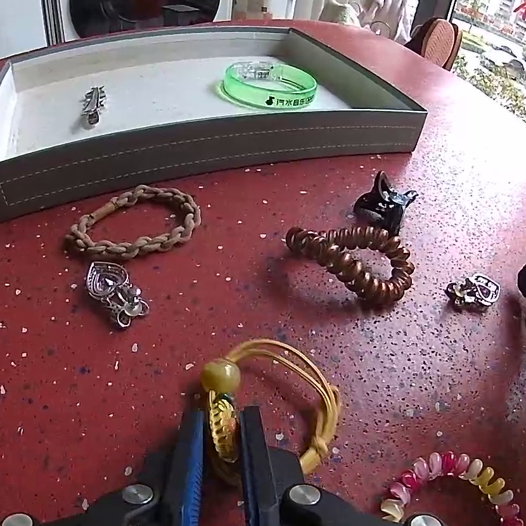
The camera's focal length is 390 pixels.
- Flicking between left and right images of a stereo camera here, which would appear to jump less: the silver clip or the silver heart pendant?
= the silver clip
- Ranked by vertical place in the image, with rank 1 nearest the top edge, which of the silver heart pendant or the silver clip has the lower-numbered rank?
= the silver clip
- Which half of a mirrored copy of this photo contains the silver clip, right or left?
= right
